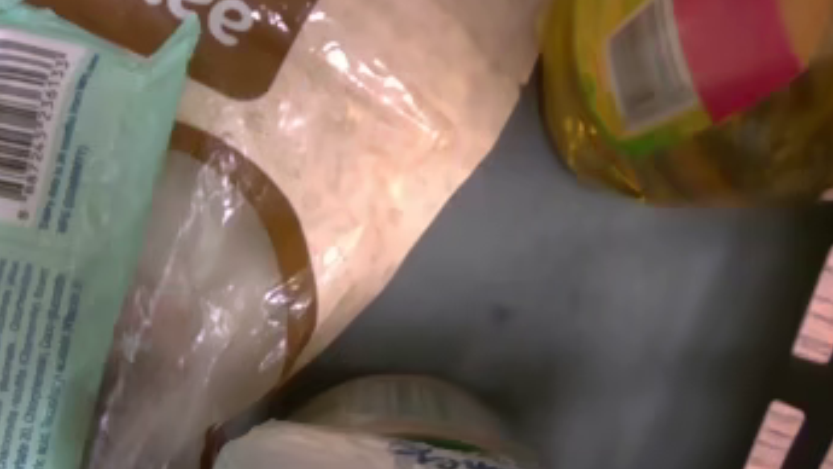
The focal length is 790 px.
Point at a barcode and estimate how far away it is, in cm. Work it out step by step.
Position in the image: (653, 83)
Edges: (634, 14), (662, 122)
Apparent size = sqrt((662 - 634)**2 + (122 - 14)**2) = 112 px
True size ~ 1.6 cm
Distance = focal length * true size / apparent size = 790 * 1.6 / 112 = 11.3 cm
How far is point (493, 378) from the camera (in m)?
0.183
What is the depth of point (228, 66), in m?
0.138
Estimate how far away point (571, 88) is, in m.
0.156
